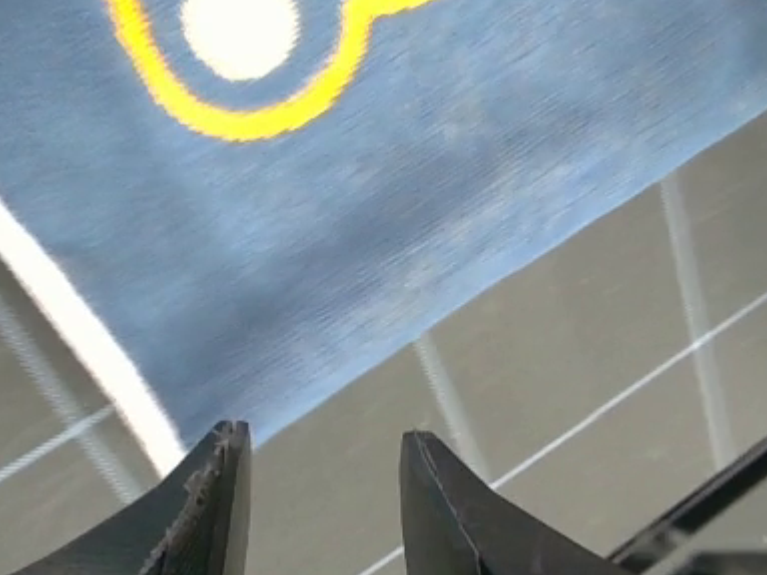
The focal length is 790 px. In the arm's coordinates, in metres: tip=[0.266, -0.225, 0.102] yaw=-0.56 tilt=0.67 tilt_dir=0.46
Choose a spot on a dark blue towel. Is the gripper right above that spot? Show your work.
Dark blue towel: at (257, 127)
Going straight down, the gripper lands at: (226, 339)
Error right in the picture ≈ 0.010 m
Error up in the picture ≈ 0.055 m
Picture right, in the arm's axes = (cos(yaw), sin(yaw)) = (cos(-0.56), sin(-0.56)) = (0.847, -0.531)
Picture up, in the arm's axes = (-sin(yaw), cos(yaw)) = (0.531, 0.847)
Move = error right · picture right + error up · picture up = 0.010 · (0.847, -0.531) + 0.055 · (0.531, 0.847) = (0.038, 0.041) m
New position = tip + move = (0.266, -0.225) + (0.038, 0.041) = (0.304, -0.184) m
Length of the move = √(0.038² + 0.041²) = 0.056 m
Lined up (within 0.02 m)? 0.056 ≥ 0.02, so no
